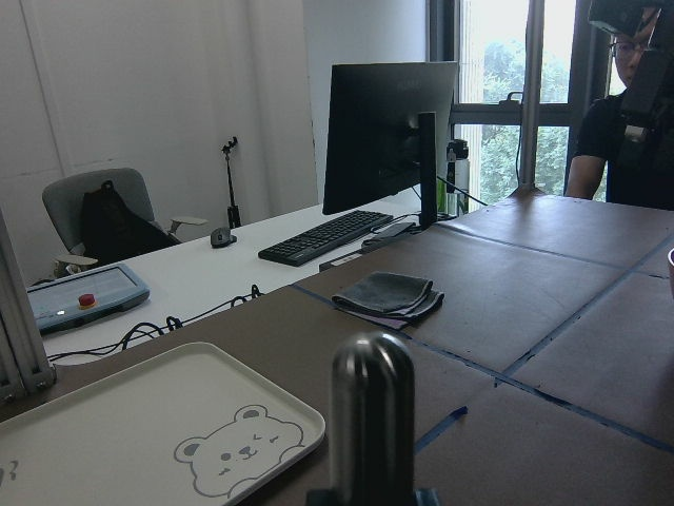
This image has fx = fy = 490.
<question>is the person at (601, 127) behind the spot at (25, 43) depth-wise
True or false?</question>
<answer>false</answer>
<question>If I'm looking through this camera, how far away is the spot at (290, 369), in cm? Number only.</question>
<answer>59.4</answer>
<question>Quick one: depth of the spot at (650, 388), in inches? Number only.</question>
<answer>20.1</answer>
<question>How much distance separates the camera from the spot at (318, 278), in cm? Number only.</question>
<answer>85.6</answer>
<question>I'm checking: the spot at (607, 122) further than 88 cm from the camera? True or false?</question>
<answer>true</answer>
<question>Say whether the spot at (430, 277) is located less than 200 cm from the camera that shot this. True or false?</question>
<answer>true</answer>
